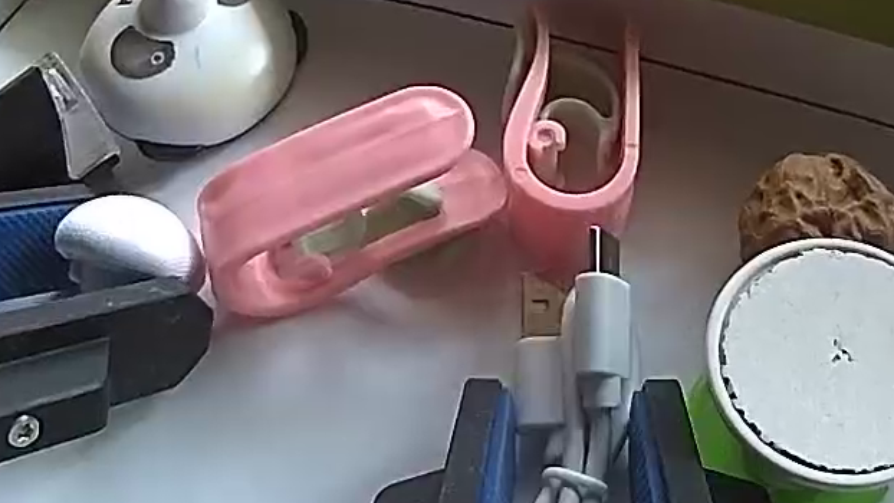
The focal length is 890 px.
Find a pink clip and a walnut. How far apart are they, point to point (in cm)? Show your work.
Pink clip: at (371, 186), depth ≈ 12.7 cm
Walnut: at (802, 199), depth ≈ 12.5 cm
Gap in the image plane ≈ 6.3 cm
Depth gap = 12.7 - 12.5 = 0.2 cm
Total distance = √(gap in the image plane² + depth gap²) = √(6.3² + 0.2²) = 6.3 cm
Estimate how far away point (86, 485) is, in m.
0.122
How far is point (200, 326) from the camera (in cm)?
12.8
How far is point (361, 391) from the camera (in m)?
0.134
